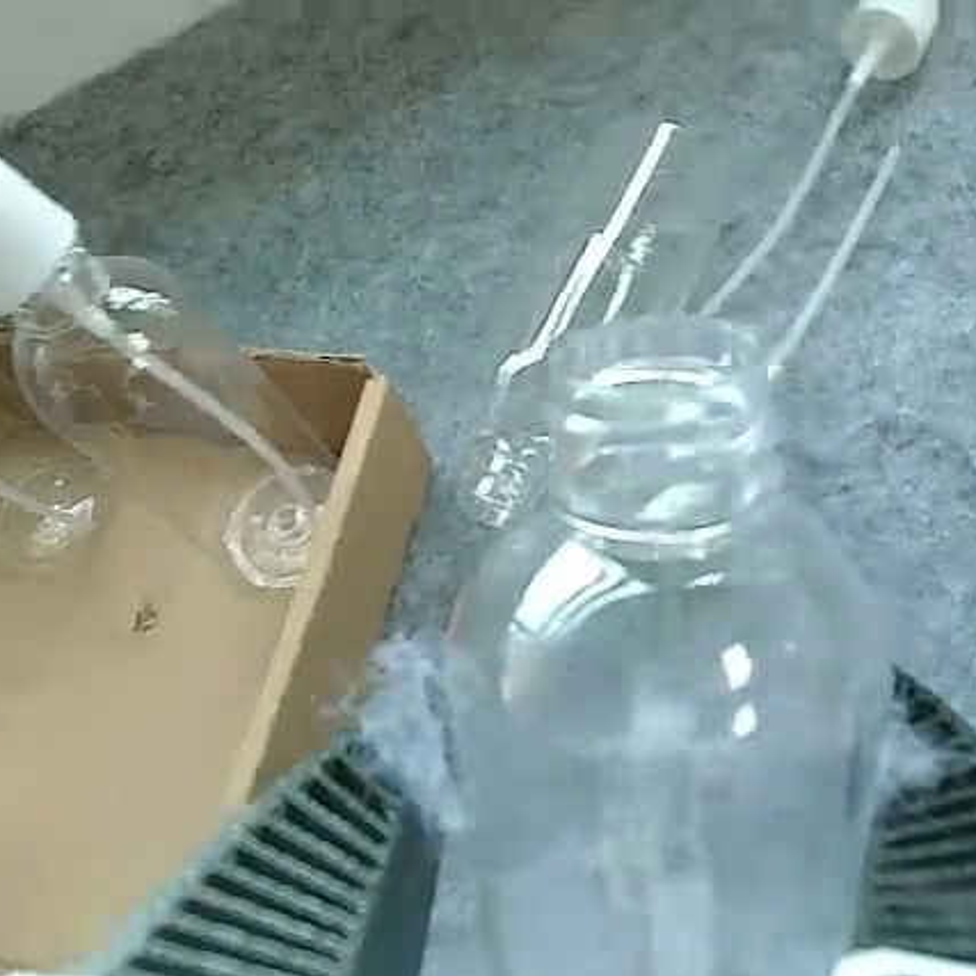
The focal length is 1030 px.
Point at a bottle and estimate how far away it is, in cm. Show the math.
Position in the image: (124, 366)
Endpoints: (16, 368), (125, 259)
Apparent size = sqrt((125 - 16)^2 + (368 - 259)^2) = 154 px
Physical size ≈ 2.9 cm
Distance = focal length * physical size / apparent size = 1030 * 2.9 / 154 = 19.4 cm
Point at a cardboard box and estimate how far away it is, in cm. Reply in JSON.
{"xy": [108, 737], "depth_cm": 26.4}
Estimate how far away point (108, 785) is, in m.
0.258
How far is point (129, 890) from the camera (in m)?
0.244
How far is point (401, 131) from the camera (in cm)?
34.1
